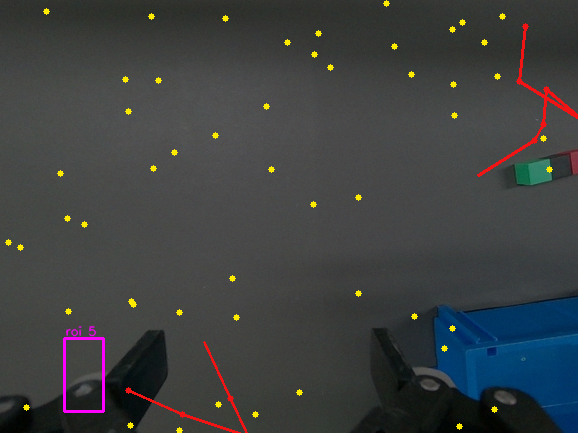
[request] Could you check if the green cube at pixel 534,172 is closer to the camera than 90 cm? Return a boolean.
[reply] True
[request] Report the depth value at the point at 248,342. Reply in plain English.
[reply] 61.3 cm, roughly.
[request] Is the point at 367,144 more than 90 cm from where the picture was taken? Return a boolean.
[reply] False
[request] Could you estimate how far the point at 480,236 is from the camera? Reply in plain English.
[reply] The depth is 60.0 cm.
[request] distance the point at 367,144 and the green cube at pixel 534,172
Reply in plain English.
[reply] My estimate is 26.7 cm.
